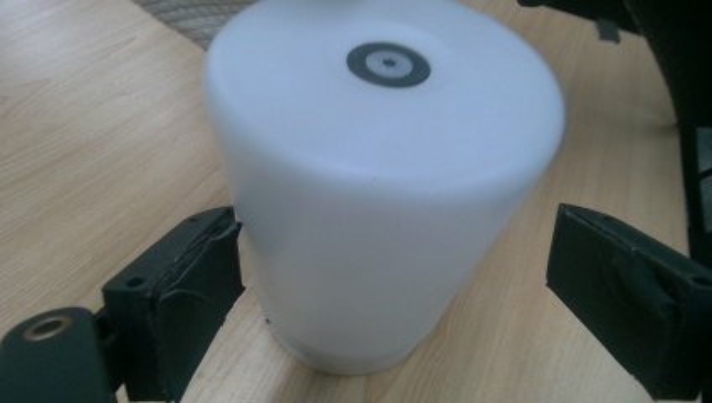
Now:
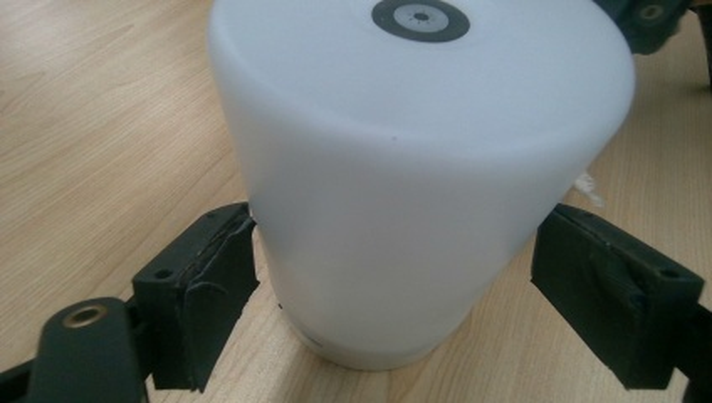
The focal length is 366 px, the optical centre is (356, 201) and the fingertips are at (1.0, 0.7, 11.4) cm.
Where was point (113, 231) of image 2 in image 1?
[110, 235]
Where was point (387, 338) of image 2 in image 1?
[364, 341]
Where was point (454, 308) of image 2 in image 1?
[425, 312]
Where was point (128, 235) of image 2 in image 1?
[124, 239]
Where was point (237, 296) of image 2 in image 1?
[219, 303]
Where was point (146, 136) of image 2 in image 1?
[145, 145]
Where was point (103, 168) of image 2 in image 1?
[102, 174]
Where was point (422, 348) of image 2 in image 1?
[399, 351]
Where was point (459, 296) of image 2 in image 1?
[428, 301]
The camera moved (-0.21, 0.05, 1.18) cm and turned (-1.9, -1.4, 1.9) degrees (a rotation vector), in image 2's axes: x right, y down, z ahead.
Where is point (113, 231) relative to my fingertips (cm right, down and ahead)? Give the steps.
Match in image 1: (110, 235)
Lens distortion: small
Without the rotation = (110, 235) rotated by (1.9, 1.4, -1.9) degrees = (124, 230)
Shift in x = 124 - 113 = 11 px
Pixels from centre = 124 - 356 = -232 px
Depth = (focal length * move right - pixels from centre * move ahead) / shift = (366 * (-0.21) - (-232) * 1.18) / 11 = (-76.86 - (-273.76)) / 11 = 196.9 / 11 = 17.9 cm
Right of the camera = (x - centre x) * depth / focal length = (113 - 356) * 17.9 / 366 = -11.9 cm
Down from the camera = (y - centre y) * depth / focal length = (231 - 201) * 17.9 / 366 = 1.5 cm
From the fingertips = (right, down, depth) - fingertips = (-11.9, 1.5, 17.9) - (1.0, 0.7, 11.4) = (-12.9, 0.8, 6.5) cm
Is that point where the fingertips would close? no
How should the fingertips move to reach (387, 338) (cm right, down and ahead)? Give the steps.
Match in image 1: (364, 341)
Lens distortion: small
Without the rotation = (364, 341) rotated by (1.9, 1.4, -1.9) degrees = (377, 327)
Shift in y = 327 - 338 = -11 px
Pixels from centre = 327 - 201 = 126 px
Depth = (focal length * move down - pixels from centre * move ahead) / shift = (366 * 0.05 - 126 * 1.18) / (-11) = (18.3 - 148.68) / (-11) = -130.38 / (-11) = 11.9 cm
Right of the camera = (x - centre x) * depth / focal length = (387 - 356) * 11.9 / 366 = 1.0 cm
Down from the camera = (y - centre y) * depth / focal length = (338 - 201) * 11.9 / 366 = 4.5 cm
From the fingertips = (right, down, depth) - fingertips = (1.0, 4.5, 11.9) - (1.0, 0.7, 11.4) = (0.0, 3.8, 0.5) cm
Is that point where the fingertips would close? no
